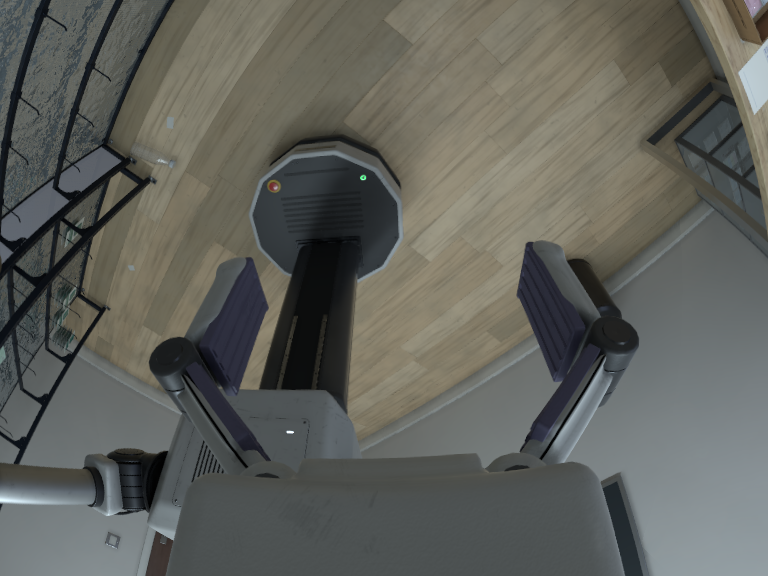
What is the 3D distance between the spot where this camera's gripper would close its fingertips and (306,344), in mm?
863

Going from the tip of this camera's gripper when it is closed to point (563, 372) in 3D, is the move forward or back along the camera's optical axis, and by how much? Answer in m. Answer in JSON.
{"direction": "back", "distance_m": 0.032}

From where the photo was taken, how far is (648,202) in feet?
4.907

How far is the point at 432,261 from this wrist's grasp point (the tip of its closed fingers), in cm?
161.3

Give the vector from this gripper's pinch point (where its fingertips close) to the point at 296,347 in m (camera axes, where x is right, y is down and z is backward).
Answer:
(-0.228, 0.158, -0.819)

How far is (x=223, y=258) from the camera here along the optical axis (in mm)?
1712

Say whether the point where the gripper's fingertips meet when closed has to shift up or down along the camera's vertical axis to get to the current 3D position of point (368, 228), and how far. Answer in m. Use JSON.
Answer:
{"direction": "up", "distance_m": 0.205}

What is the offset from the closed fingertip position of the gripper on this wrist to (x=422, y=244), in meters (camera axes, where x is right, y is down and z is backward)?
(0.169, -0.188, -1.535)

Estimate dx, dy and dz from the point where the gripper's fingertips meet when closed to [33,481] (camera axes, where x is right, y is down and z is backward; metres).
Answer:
(-0.508, 0.284, -0.193)

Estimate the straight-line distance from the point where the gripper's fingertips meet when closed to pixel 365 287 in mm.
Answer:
1691

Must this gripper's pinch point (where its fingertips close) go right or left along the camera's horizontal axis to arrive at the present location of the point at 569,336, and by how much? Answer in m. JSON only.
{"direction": "right", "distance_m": 0.048}

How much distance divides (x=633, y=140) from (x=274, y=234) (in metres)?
1.546

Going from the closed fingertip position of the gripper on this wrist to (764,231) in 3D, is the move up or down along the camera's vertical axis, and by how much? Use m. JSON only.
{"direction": "up", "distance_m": 0.162}

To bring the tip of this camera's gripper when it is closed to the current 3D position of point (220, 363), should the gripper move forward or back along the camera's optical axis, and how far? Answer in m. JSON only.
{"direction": "back", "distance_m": 0.035}

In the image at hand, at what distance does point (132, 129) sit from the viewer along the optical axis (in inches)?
50.33

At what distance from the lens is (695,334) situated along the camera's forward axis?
4.086 ft

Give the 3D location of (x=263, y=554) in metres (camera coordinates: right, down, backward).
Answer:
(-0.017, 0.038, -0.043)

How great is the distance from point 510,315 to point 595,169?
0.881 m

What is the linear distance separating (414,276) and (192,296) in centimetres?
117.8

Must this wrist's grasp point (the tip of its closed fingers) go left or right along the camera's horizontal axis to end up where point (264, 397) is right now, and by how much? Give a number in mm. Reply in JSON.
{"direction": "left", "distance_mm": 204}
